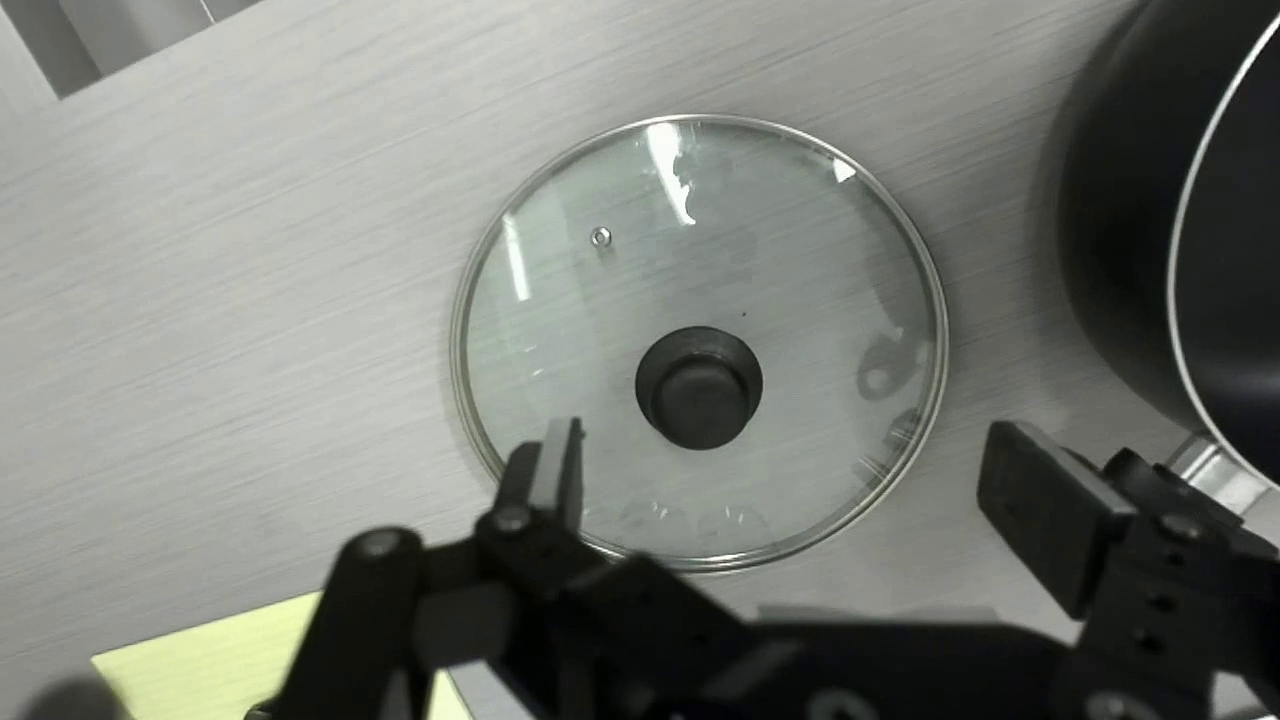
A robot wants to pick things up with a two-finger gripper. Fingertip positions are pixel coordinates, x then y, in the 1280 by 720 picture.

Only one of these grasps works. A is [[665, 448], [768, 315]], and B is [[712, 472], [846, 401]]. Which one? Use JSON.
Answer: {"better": "A", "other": "misses"}

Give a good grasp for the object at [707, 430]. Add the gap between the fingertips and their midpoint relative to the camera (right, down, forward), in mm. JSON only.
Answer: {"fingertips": [[636, 416], [767, 337]], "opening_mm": 73, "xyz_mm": [27, 7, 345]}

